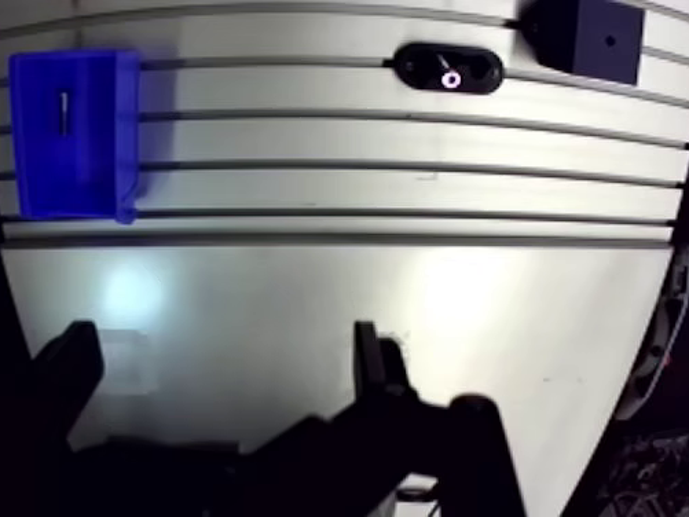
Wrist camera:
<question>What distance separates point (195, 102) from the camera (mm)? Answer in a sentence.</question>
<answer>The depth of point (195, 102) is 463 millimetres.</answer>
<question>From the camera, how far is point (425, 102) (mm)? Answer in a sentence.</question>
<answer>The range from the camera to point (425, 102) is 484 millimetres.</answer>
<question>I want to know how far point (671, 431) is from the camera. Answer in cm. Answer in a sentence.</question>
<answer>From the lens, point (671, 431) is about 215.3 centimetres away.</answer>
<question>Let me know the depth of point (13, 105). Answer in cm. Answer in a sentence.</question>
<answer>Measured from the camera, point (13, 105) is 36.8 centimetres away.</answer>
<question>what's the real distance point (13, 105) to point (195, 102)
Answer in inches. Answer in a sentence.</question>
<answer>In the real scene, point (13, 105) and point (195, 102) are separated by 6.7 inches, point to point.</answer>
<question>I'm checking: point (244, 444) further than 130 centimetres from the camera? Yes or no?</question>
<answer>No.</answer>
